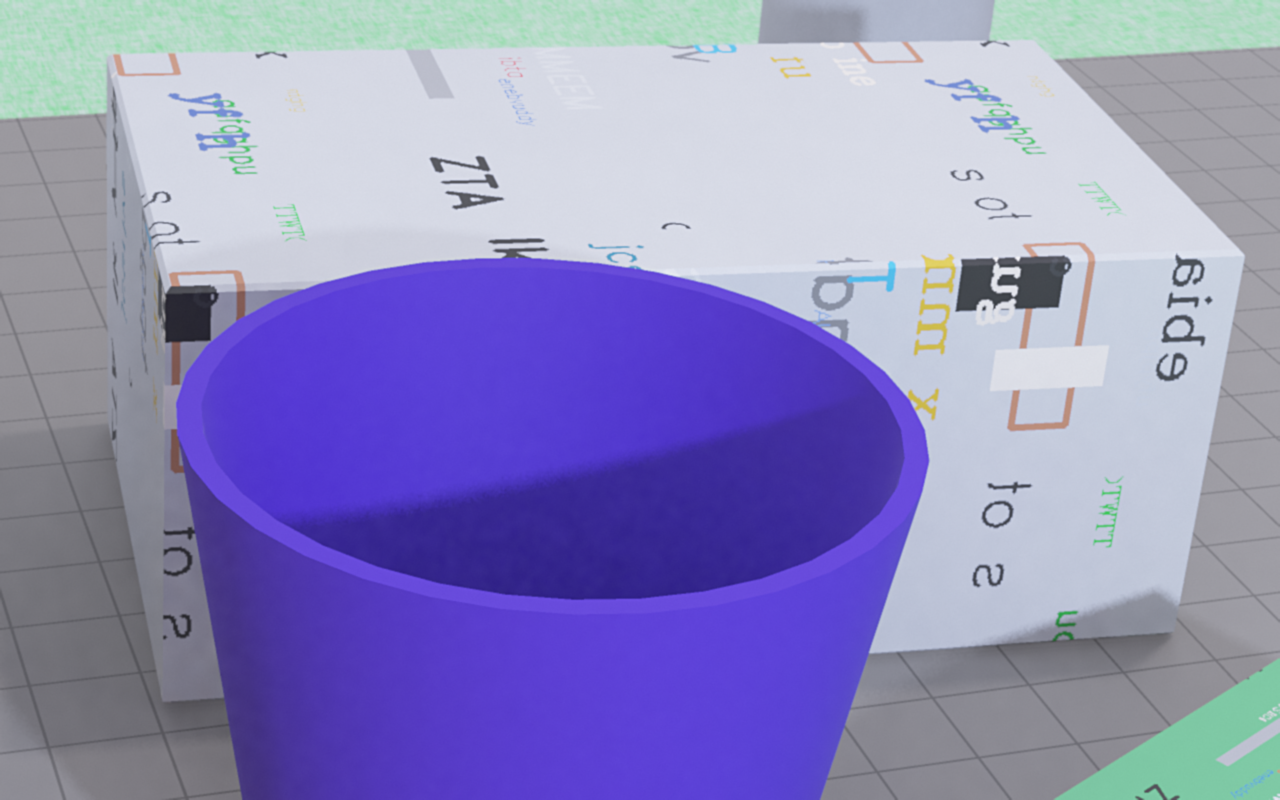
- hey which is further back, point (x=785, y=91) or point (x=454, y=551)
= point (x=785, y=91)
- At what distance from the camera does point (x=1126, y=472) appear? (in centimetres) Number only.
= 47.6
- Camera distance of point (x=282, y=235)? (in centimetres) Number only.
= 43.9
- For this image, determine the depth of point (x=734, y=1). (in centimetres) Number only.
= 326.0
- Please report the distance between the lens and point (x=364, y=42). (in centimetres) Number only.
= 306.3
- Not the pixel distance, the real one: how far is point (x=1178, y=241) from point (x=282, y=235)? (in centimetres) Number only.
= 13.7
